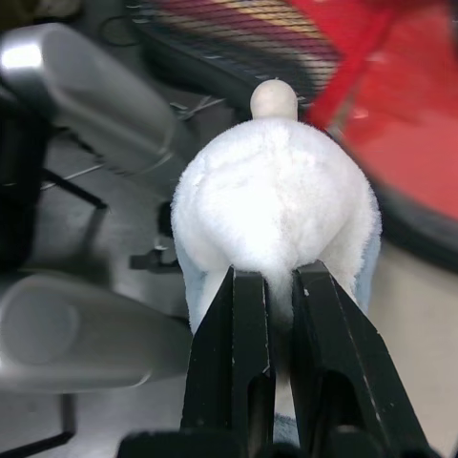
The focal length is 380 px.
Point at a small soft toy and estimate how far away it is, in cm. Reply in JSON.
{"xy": [272, 199], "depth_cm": 8.6}
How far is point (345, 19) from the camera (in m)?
0.189
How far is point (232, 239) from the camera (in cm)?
8.6
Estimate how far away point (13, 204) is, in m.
0.287
